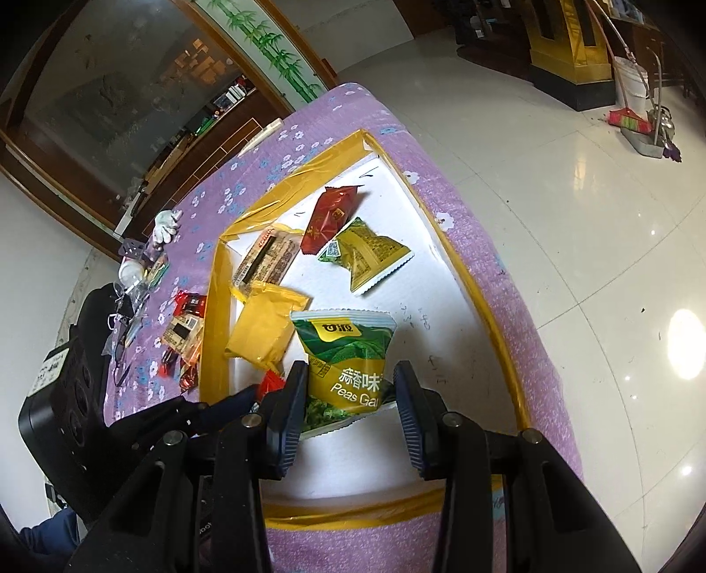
The distance between the lens and pixel [312, 230] is 24.5 cm.
The distance between the lens and pixel [204, 172] is 109.9 cm.
The distance between the lens and pixel [517, 245] is 93.2 cm.
The distance between the lens and pixel [383, 226] is 23.0 cm.
The distance between the lens and pixel [387, 123] is 33.4 cm.
The distance between the lens and pixel [134, 330] is 48.7 cm.
distance from pixel [517, 245] to pixel [383, 226] is roughly 96.2 cm
